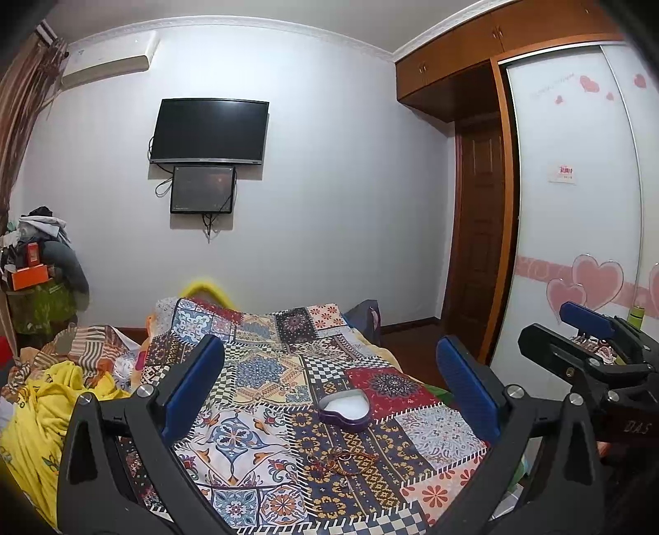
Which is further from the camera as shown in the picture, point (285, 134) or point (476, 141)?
point (476, 141)

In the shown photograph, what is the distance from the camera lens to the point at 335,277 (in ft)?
6.025

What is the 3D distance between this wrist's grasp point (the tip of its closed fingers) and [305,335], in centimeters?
82.5

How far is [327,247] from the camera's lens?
5.811ft

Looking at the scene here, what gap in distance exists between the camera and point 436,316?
235.9 cm

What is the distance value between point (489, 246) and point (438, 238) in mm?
546

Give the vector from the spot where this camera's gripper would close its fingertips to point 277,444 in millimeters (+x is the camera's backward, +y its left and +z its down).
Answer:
(-202, 86, 260)

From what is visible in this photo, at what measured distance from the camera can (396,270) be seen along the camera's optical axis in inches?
81.09

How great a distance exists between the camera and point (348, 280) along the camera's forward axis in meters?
1.889

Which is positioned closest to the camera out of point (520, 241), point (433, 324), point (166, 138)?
point (520, 241)

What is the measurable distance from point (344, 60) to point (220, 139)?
3.931 feet

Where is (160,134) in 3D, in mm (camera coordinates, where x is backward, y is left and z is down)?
(-1122, 1024, -788)

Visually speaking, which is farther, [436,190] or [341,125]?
[436,190]

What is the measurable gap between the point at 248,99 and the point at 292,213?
855 millimetres

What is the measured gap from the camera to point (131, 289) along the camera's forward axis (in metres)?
1.270

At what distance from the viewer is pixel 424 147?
1963 millimetres

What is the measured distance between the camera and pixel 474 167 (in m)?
1.840

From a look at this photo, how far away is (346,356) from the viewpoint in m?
0.748

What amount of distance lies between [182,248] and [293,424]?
1365 mm

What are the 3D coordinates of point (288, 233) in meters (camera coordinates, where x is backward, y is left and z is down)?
(-1.643, 0.274, -0.207)

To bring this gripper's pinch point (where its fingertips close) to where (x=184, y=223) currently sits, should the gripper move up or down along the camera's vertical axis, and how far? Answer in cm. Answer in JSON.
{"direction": "up", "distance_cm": 29.2}

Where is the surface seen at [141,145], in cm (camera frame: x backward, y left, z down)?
(-113.4, 119.8, -76.0)

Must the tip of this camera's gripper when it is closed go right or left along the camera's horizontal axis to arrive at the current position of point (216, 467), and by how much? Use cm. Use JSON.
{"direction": "left", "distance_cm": 15.6}

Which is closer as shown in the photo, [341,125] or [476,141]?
[341,125]

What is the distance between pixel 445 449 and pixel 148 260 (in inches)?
66.91

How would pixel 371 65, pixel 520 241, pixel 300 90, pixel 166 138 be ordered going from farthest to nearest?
pixel 371 65, pixel 300 90, pixel 166 138, pixel 520 241

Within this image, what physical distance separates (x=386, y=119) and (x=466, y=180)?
0.894 m
